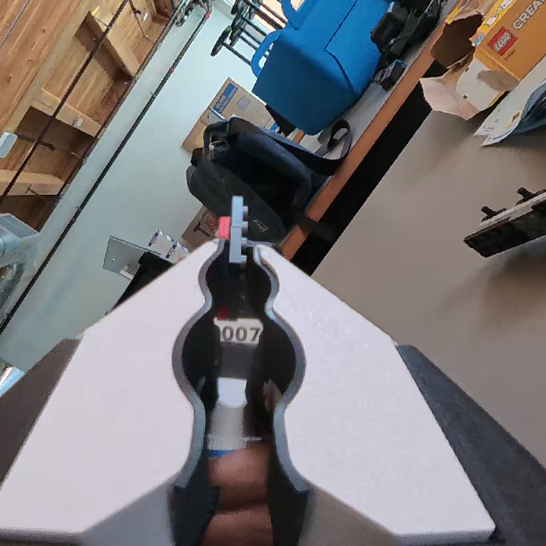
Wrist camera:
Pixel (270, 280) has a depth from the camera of 116 mm.
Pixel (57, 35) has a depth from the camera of 4428 mm.
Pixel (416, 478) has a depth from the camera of 72 mm.
